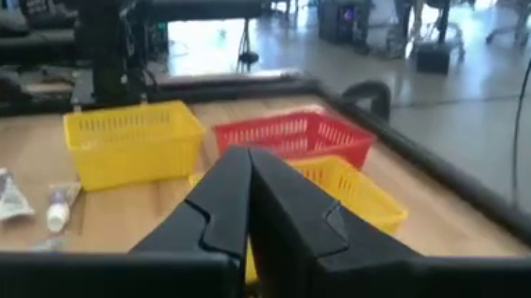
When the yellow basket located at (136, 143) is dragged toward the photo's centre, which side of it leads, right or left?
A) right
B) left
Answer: A)
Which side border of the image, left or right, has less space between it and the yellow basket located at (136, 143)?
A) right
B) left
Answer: B)
